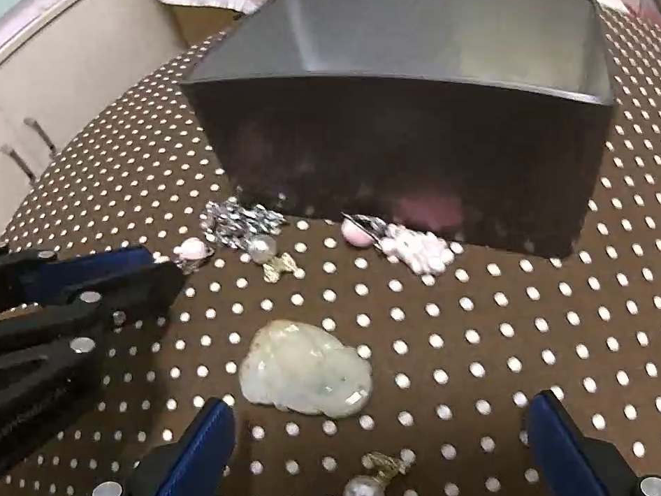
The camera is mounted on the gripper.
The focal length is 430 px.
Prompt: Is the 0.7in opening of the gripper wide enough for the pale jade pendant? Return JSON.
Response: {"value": false}

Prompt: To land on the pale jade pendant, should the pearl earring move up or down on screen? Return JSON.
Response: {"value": "up"}

